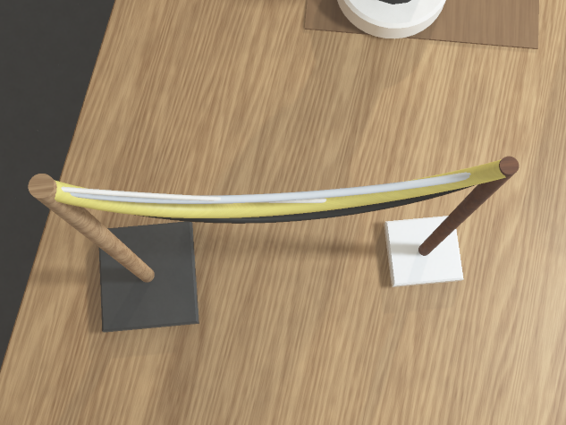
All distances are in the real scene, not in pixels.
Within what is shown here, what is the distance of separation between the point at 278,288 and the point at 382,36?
0.32 metres

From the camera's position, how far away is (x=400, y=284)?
84.4cm

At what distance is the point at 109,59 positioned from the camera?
919 millimetres

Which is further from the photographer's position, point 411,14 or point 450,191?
point 411,14

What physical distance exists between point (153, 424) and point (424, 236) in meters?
0.36

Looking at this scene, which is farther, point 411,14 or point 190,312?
point 411,14

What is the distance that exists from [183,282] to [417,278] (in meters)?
0.26

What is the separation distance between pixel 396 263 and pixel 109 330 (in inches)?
12.65

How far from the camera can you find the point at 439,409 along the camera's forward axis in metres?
0.83

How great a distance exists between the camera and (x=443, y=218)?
85.9cm

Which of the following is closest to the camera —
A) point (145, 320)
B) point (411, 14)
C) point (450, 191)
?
point (450, 191)

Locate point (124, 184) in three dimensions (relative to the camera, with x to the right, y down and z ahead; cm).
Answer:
(-18.2, -3.2, 88.4)

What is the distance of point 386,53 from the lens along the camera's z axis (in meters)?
0.92

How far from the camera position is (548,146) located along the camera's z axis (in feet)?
2.93

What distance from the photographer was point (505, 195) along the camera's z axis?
2.890ft

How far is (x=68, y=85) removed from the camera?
175.4 cm

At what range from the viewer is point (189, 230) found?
85.6 cm

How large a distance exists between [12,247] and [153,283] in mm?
940

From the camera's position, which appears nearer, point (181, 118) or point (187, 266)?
point (187, 266)

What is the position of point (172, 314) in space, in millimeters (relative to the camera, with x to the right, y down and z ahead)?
(-120, 111, 836)

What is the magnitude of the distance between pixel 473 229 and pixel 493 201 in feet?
0.13

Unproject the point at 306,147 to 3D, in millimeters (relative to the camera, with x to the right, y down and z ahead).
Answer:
(27, -76, 894)

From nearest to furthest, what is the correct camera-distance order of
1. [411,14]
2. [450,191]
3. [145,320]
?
[450,191]
[145,320]
[411,14]
